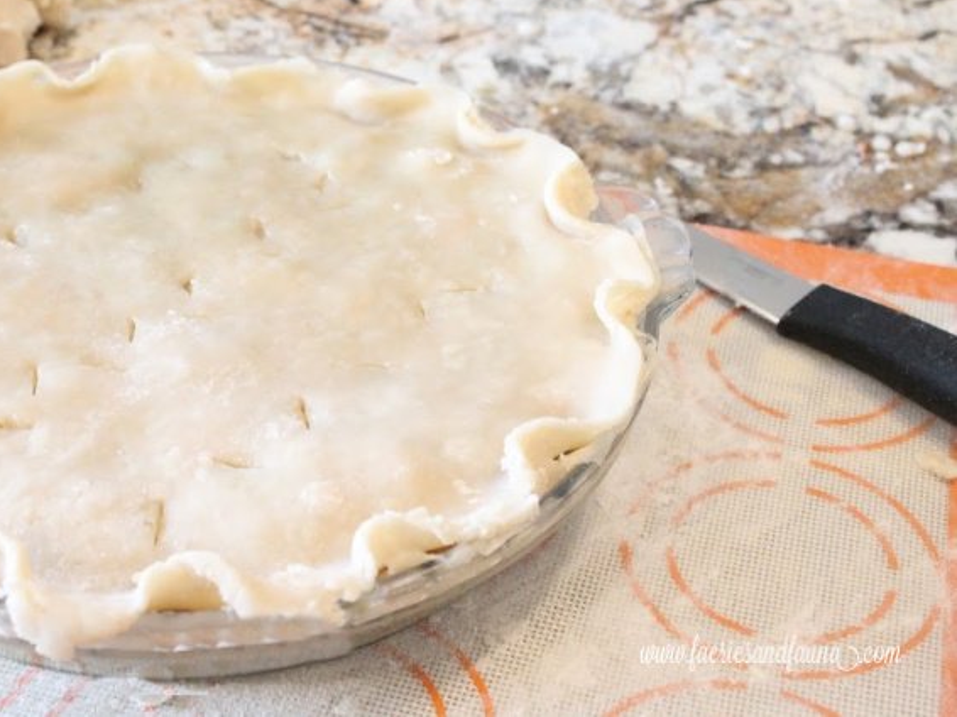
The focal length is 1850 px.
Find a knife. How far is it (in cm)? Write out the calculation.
Position in the image: (836, 322)
Opposite edges: (690, 240), (954, 383)
Apparent size = sqrt((954 - 690)**2 + (383 - 240)**2) = 300 px
Actual size ~ 9.7 cm
Distance = focal length * actual size / apparent size = 1850 * 9.7 / 300 = 59.8 cm
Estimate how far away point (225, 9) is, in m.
0.82
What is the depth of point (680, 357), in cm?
61.3
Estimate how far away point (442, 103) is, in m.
0.62
